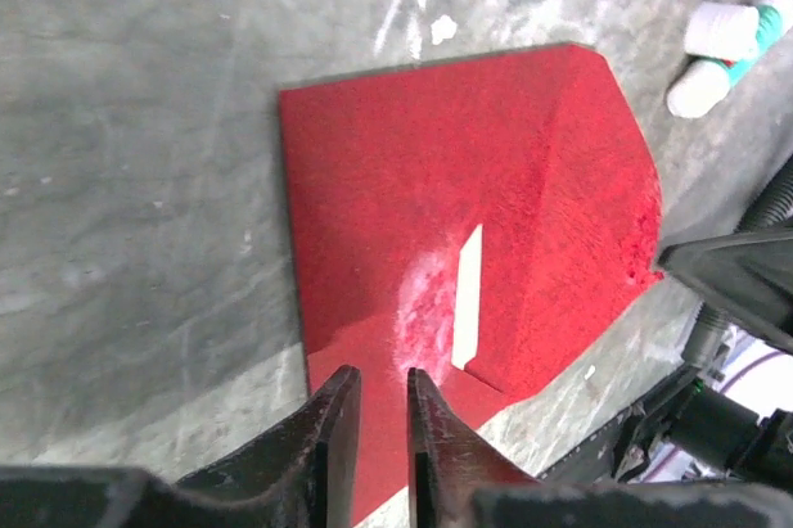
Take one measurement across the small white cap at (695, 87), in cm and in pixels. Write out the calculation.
True size ≈ 1.9 cm
Opposite edges: (682, 76), (715, 105)
Apparent size = √((715 - 682)² + (105 - 76)²) = 44 px
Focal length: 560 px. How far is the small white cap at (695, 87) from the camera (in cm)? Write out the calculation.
Distance from the camera = focal length · true size / apparent size = 560 · 1.9 / 44 = 24.2 cm
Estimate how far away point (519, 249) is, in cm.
21.9
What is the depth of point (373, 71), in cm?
13.6
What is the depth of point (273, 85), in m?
0.120
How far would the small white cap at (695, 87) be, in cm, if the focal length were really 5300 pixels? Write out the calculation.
Distance from the camera = focal length · true size / apparent size = 5300 · 1.9 / 44 = 228.9 cm
